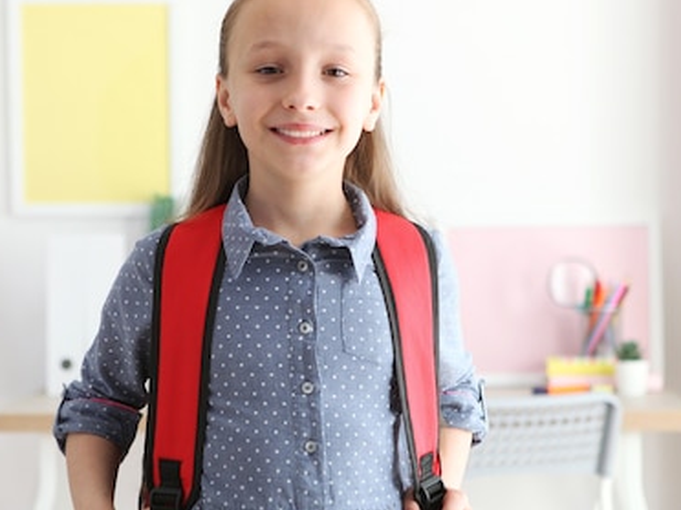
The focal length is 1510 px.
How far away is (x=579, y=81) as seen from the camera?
3310 mm

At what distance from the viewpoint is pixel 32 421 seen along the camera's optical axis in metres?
2.91

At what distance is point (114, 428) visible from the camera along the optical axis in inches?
54.8

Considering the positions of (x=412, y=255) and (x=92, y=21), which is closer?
(x=412, y=255)

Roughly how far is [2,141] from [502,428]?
139 cm

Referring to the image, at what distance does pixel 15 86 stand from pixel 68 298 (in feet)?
1.82

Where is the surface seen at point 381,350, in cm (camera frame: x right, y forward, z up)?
(4, 137, -9)

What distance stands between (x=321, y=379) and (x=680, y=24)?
7.11ft

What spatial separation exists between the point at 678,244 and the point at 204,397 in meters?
2.16

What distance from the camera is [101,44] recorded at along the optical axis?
3.33m

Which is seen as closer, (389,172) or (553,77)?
(389,172)

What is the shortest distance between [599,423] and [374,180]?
133 cm

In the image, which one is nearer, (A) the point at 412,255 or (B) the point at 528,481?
(A) the point at 412,255

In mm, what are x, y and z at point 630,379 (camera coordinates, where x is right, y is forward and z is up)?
(593, 3089, -254)

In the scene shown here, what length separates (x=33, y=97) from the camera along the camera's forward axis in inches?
132

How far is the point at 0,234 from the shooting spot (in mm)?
3383

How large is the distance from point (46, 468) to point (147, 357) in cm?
169

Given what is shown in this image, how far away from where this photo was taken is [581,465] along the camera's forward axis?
8.99ft

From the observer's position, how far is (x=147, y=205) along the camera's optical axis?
3.34m

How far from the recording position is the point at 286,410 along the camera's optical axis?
1337 millimetres

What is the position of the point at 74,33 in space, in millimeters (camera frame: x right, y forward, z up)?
(-585, 3333, 486)
